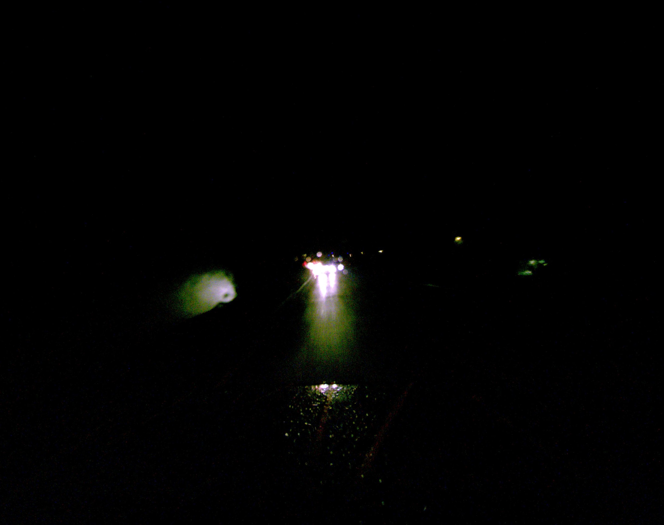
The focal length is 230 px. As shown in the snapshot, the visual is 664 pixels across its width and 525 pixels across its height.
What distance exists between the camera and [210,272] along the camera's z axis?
25.8ft

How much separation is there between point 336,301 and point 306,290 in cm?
460

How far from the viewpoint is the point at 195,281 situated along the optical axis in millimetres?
6777

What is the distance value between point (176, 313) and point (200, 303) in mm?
1257

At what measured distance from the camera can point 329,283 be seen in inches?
709

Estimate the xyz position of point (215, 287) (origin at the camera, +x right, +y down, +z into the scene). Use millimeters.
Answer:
(-4115, 770, 8118)

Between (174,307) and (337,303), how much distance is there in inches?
218

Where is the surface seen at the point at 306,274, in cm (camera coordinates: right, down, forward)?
(-343, 120, 2956)

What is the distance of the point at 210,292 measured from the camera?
25.2 ft

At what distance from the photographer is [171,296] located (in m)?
5.49

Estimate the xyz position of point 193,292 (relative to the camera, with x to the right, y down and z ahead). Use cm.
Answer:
(-393, 76, 653)

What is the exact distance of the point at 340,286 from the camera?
592 inches

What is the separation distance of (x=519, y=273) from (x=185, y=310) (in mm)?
76012

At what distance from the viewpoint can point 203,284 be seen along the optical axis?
7.25 meters

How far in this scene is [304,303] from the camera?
389 inches

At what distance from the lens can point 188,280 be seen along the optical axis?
20.8ft
